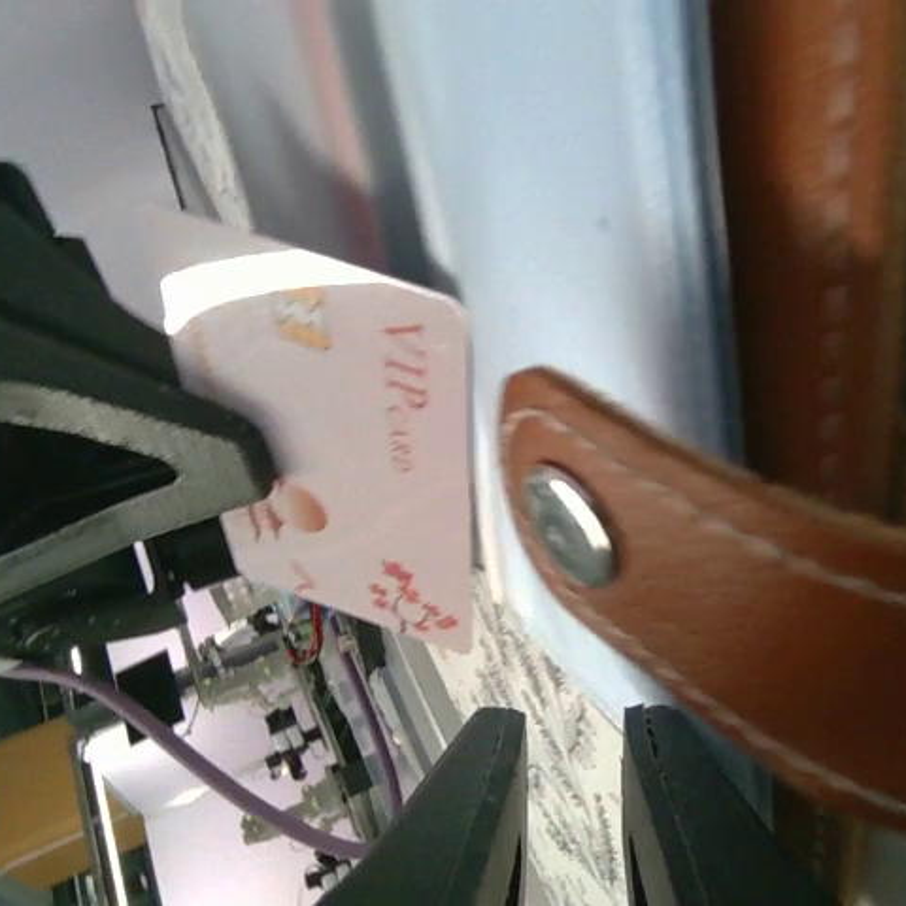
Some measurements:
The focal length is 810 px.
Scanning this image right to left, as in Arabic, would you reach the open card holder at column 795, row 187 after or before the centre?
Before.

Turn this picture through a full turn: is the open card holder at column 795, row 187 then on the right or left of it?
Right.

